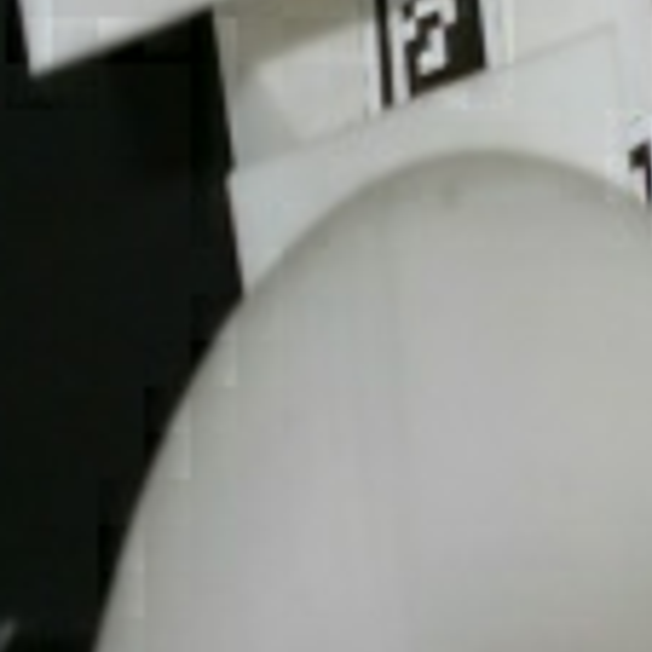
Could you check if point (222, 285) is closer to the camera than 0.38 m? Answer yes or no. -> Yes.
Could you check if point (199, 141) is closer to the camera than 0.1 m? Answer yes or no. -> No.
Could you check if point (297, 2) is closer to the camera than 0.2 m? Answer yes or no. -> Yes.
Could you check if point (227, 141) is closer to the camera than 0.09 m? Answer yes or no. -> No.
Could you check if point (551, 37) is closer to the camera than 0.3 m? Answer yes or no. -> Yes.
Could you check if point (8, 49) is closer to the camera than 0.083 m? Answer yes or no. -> No.
